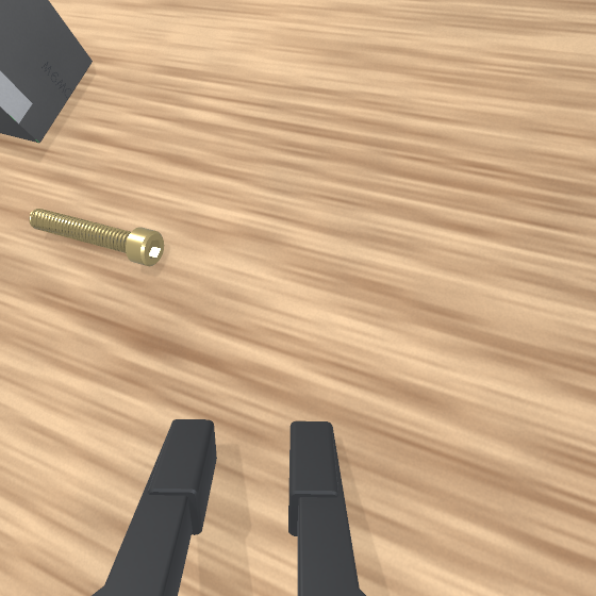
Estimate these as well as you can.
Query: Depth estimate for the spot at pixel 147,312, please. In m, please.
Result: 0.152 m.
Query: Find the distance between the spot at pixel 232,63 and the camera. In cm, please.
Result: 18.5 cm.
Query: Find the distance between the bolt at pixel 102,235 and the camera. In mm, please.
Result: 154 mm.
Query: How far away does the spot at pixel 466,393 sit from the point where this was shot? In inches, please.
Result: 4.9 in.
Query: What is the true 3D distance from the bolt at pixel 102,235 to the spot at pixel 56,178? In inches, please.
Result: 1.9 in.
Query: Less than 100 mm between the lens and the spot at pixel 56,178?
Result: No.
